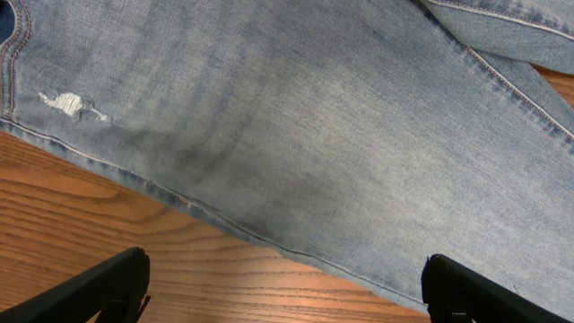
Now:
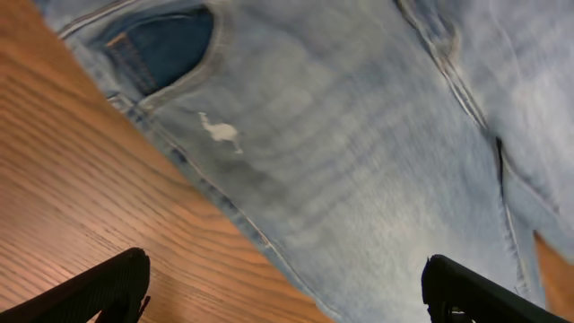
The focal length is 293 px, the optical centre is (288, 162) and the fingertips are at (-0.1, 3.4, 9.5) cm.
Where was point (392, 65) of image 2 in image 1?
out of view
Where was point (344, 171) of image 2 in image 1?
[225, 93]
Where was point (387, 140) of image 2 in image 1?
[254, 37]
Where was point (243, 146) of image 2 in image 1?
[101, 110]
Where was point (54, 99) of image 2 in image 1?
out of view
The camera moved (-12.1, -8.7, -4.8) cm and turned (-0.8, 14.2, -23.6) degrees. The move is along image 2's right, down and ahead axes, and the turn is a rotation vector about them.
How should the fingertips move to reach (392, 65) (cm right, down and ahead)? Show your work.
Match in image 1: out of view, so can't triangulate
Estimated depth ≈ 23.4 cm
Right of the camera = (x - centre x) · depth / focal length = (392 - 288) · 23.4 / 293 = 8.3 cm
Down from the camera = (y - centre y) · depth / focal length = (65 - 162) · 23.4 / 293 = -7.7 cm
Offset = (right, down, depth) - fingertips = (8.3, -7.7, 23.4) - (-0.1, 3.4, 9.5) = (8.4, -11.1, 13.9) cm
Between the fingers? no
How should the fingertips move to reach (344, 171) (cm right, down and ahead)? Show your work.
Match in image 1: (225, 93)
Lens distortion: small
With the camera's turn undone = (225, 93) rotated by (0.8, -14.2, 23.6) degrees = (183, 47)
Disparity in x = 183 - 344 = -161 px
Pixels from centre = 183 - 288 = -105 px
Depth = (focal length · move right - pixels from centre · move ahead) / disparity = (293 · (-12.1) - (-105) · (-4.8)) / (-161) = (-3545.3 - 504) / (-161) = -4049.3 / (-161) = 25.2 cm
Right of the camera = (x - centre x) · depth / focal length = (344 - 288) · 25.2 / 293 = 4.8 cm
Down from the camera = (y - centre y) · depth / focal length = (171 - 162) · 25.2 / 293 = 0.8 cm
Offset = (right, down, depth) - fingertips = (4.8, 0.8, 25.2) - (-0.1, 3.4, 9.5) = (4.9, -2.6, 15.7) cm
Between the fingers? no
